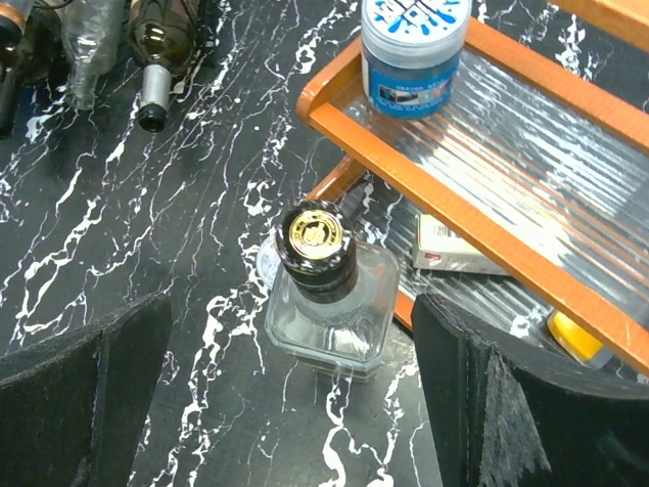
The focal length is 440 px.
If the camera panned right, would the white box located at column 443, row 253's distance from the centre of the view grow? no
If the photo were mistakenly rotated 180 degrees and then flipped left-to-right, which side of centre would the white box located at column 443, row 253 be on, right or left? right
